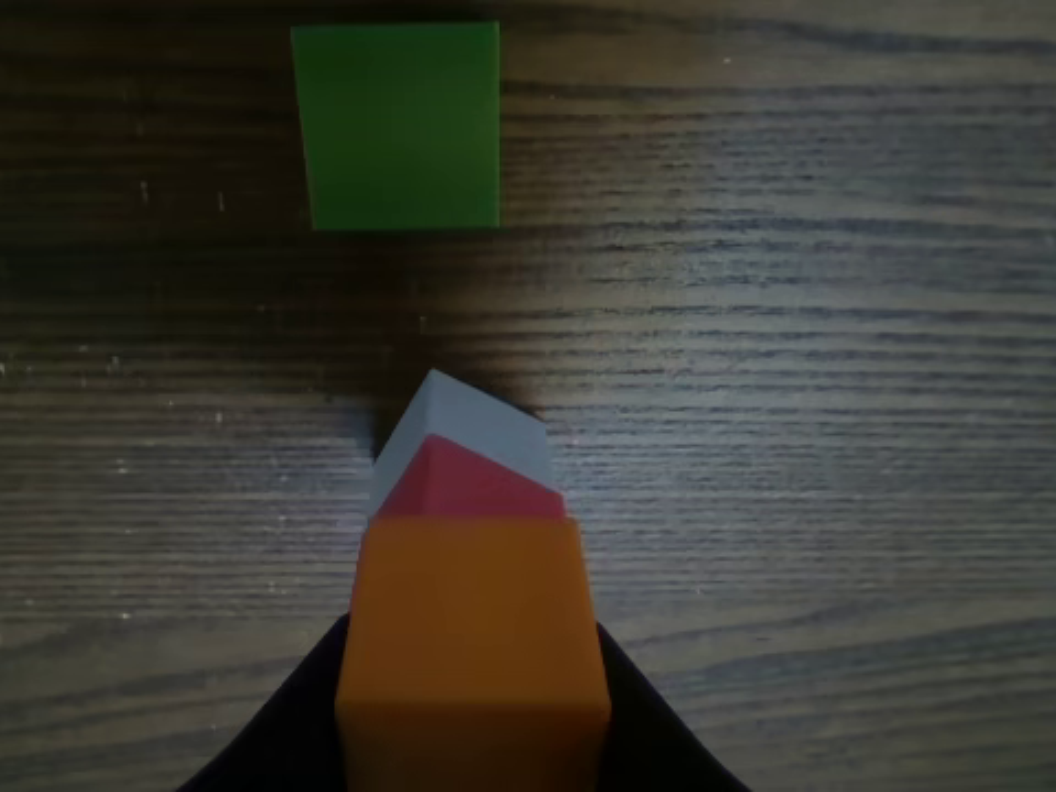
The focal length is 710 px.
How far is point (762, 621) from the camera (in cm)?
17.0
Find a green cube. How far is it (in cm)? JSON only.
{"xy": [399, 80], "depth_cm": 9.0}
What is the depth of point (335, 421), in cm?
14.4
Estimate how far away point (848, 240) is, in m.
0.128
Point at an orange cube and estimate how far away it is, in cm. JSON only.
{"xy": [471, 707], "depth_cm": 7.0}
